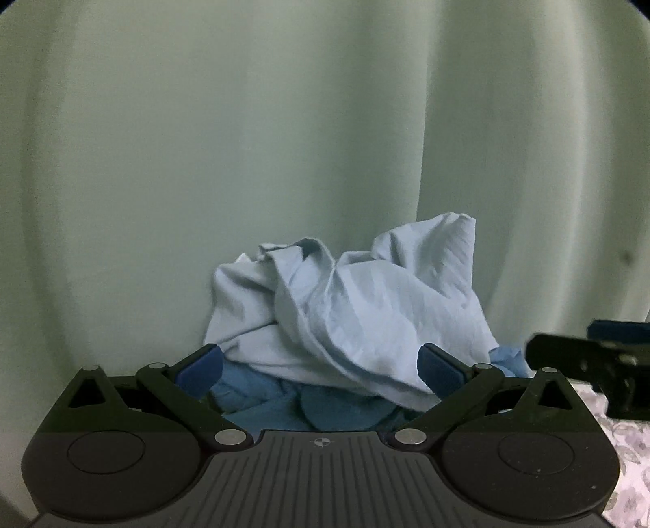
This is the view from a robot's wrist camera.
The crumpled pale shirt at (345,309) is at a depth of nineteen centimetres.
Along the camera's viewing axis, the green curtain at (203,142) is twenty-seven centimetres out.
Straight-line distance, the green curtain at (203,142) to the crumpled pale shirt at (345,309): twenty-two centimetres.
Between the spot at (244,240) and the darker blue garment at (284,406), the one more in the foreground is the darker blue garment at (284,406).
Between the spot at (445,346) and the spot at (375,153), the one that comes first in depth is the spot at (445,346).
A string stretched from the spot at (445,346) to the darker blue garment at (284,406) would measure thirteen centimetres.
